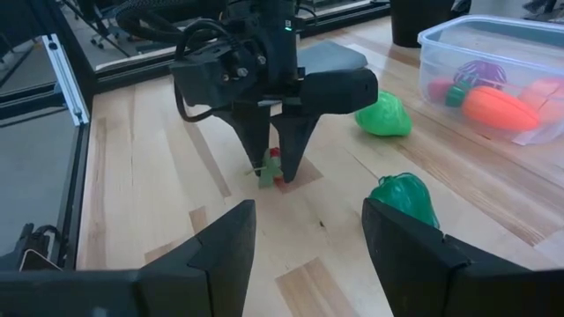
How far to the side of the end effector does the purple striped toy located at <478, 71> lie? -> Laterally, the purple striped toy located at <478, 71> lies away from the gripper tips by 19.0 centimetres right.
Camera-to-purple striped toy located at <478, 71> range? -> In camera coordinates, the purple striped toy located at <478, 71> has a depth of 29.2 centimetres.
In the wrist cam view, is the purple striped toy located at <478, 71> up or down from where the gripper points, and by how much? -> In the gripper's own frame, the purple striped toy located at <478, 71>'s up/down displacement from the approach line is 3.8 centimetres up.
